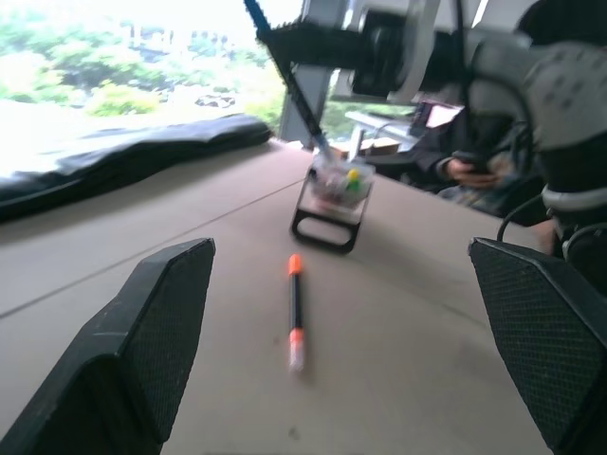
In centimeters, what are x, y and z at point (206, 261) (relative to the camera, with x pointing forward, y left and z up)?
(9.6, 2.5, -0.8)

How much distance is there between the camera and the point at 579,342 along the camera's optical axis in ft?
0.20

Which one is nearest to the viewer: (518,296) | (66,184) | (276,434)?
(518,296)

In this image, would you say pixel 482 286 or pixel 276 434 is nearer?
pixel 482 286

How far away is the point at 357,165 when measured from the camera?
395 mm

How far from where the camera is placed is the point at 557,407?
2.57 inches

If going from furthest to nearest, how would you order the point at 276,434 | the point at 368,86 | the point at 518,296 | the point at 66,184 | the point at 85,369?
the point at 66,184 > the point at 368,86 > the point at 276,434 > the point at 518,296 > the point at 85,369

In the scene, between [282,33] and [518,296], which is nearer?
[518,296]

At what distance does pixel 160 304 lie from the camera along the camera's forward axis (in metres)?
0.07

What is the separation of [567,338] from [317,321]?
0.24 metres

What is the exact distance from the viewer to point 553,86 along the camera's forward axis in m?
0.25

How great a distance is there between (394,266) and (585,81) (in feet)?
0.74

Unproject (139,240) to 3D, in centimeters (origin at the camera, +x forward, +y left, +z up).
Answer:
(34.2, 15.0, -1.0)

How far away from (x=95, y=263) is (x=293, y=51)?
0.732 ft

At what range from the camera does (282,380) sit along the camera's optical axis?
232mm

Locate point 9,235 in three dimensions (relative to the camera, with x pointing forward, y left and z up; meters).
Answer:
(0.305, 0.243, -0.005)

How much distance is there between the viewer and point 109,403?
0.06 metres

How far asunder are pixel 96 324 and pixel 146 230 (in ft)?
1.05

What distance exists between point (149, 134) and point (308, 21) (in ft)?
1.14

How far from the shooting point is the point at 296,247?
0.39 meters

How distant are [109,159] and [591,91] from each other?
1.458 ft

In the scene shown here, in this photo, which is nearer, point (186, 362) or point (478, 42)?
point (186, 362)

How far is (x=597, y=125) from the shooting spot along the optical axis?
9.63 inches
